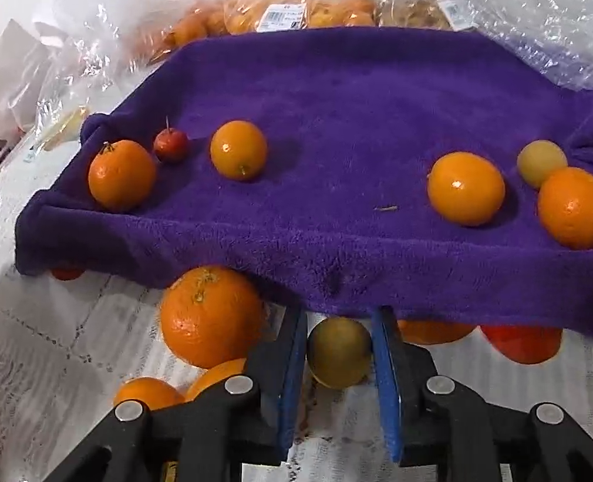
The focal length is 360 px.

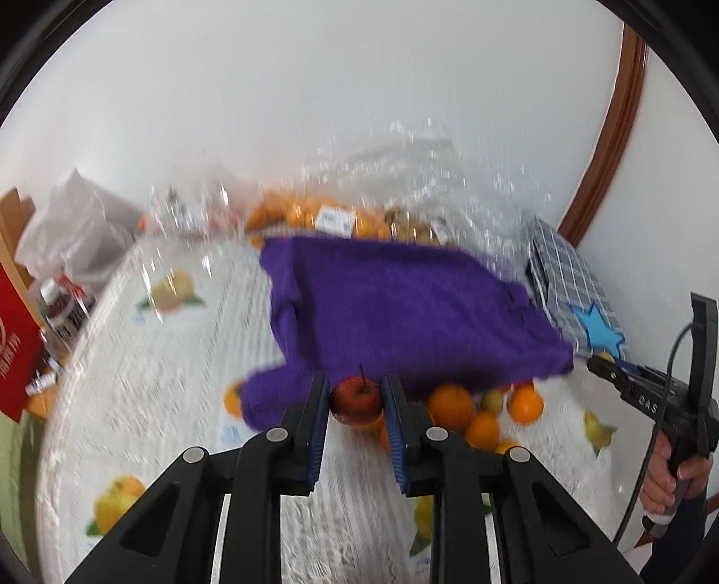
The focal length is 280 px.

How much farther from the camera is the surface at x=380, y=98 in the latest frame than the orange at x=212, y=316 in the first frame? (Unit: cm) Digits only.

23.6

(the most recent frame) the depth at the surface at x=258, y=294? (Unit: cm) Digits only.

29.5

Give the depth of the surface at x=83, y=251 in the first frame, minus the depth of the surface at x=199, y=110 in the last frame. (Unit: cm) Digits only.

-13.6

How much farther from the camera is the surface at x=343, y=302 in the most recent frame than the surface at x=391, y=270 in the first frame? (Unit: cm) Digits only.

18.5

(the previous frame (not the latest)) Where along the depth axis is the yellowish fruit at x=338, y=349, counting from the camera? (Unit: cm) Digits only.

10.7

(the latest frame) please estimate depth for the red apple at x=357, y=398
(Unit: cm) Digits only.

11.0

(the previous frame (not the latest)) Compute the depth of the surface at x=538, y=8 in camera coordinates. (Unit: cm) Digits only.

19.0

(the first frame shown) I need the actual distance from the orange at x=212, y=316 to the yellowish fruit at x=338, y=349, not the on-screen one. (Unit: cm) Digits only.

4.5

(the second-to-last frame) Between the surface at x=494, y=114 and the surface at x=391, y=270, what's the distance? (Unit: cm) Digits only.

15.2

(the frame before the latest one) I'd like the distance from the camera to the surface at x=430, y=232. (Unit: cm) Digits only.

15.4

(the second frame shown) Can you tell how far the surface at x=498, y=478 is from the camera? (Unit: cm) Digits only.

6.2

